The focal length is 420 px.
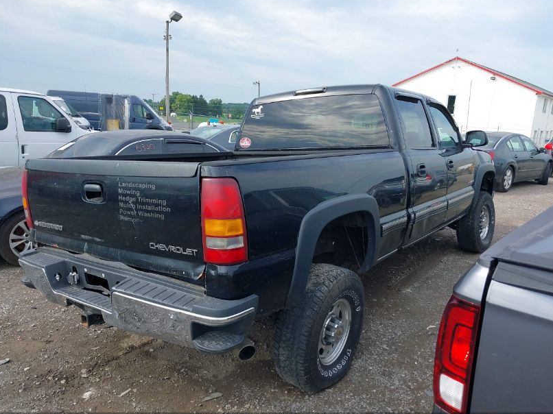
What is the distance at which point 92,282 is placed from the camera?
2595 mm

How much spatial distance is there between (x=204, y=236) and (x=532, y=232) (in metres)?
1.39

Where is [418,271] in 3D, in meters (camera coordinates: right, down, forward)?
(1.65, 0.75, 4.84)

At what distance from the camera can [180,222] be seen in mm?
2115

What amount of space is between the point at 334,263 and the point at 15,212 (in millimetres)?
3516

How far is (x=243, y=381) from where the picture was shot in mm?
2768

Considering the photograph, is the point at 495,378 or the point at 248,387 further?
the point at 248,387

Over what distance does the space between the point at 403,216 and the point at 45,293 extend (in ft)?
8.81

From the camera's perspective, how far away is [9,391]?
2.64 meters

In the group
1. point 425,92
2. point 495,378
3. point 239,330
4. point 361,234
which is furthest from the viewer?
point 425,92

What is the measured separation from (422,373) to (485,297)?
6.13 feet

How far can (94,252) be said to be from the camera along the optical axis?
2.54 m

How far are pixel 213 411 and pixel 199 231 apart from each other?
1177mm

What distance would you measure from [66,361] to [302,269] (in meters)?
1.91

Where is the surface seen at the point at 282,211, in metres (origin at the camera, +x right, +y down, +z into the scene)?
(0.03, 0.02, 2.25)

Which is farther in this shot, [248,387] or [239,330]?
[248,387]

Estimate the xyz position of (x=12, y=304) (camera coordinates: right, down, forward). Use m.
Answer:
(-2.47, 0.91, 3.86)

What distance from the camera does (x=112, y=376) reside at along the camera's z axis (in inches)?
111

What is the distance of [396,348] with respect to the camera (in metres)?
3.17

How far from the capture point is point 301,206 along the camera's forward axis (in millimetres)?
2369

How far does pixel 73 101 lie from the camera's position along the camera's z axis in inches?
886

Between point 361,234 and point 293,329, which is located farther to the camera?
point 361,234

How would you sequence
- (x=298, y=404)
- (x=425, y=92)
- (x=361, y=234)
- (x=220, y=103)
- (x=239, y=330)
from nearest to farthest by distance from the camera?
1. (x=239, y=330)
2. (x=298, y=404)
3. (x=361, y=234)
4. (x=425, y=92)
5. (x=220, y=103)
